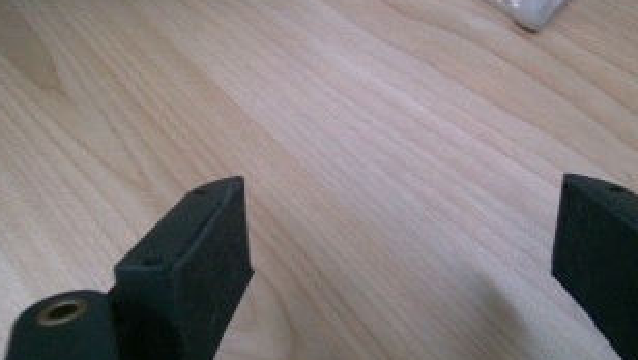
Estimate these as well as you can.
How far away does the spot at pixel (295, 253) sit from the point where this was shot? 4.9 inches.
How far away does the spot at pixel (340, 174) sit from the point where this was shot? 5.3 inches.
How far away does the spot at pixel (407, 249) sit from the point where this was shot? 4.8 inches.
